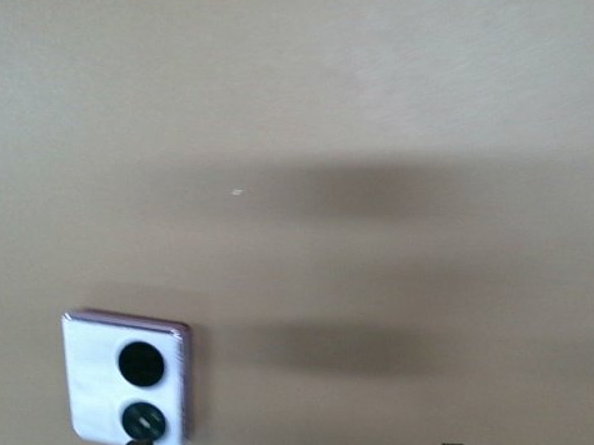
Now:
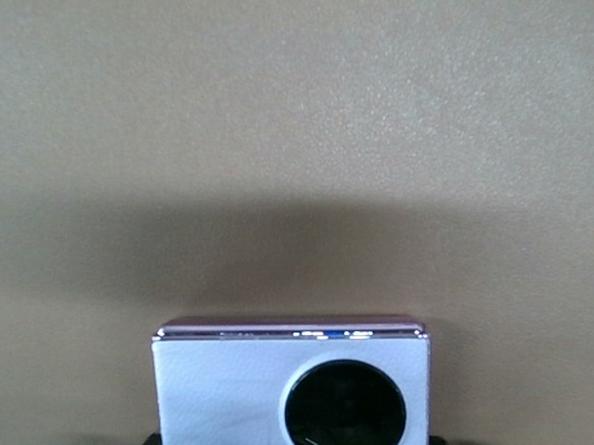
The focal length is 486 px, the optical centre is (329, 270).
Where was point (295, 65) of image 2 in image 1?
[90, 196]
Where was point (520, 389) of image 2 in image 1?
[225, 334]
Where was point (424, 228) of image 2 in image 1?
[162, 262]
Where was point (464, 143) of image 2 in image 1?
[169, 222]
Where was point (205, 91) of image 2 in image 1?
[56, 212]
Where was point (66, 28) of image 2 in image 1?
out of view
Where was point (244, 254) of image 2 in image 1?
[89, 282]
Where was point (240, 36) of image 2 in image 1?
[64, 186]
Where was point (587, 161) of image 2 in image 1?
[225, 224]
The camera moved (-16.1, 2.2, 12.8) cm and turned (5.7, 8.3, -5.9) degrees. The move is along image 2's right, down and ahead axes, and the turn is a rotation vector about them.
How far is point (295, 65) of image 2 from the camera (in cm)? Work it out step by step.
Match in image 1: (90, 196)
Lens distortion: small
Without the rotation = (90, 196) rotated by (-5.7, -8.3, 5.9) degrees = (7, 211)
Shift in x = 7 - 295 = -288 px
Pixels from centre = 7 - 329 = -322 px
Depth = (focal length * move right - pixels from centre * move ahead) / shift = (486 * (-16.1) - (-322) * 12.8) / (-288) = (-7824.6 - (-4121.6)) / (-288) = -3703 / (-288) = 12.9 cm
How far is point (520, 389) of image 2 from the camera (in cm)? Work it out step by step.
Match in image 1: (225, 334)
Lens distortion: small
Without the rotation = (225, 334) rotated by (-5.7, -8.3, 5.9) degrees = (137, 372)
Shift in x = 137 - 520 = -383 px
Pixels from centre = 137 - 329 = -192 px
Depth = (focal length * move right - pixels from centre * move ahead) / shift = (486 * (-16.1) - (-192) * 12.8) / (-383) = (-7824.6 - (-2457.6)) / (-383) = -5367 / (-383) = 14.0 cm
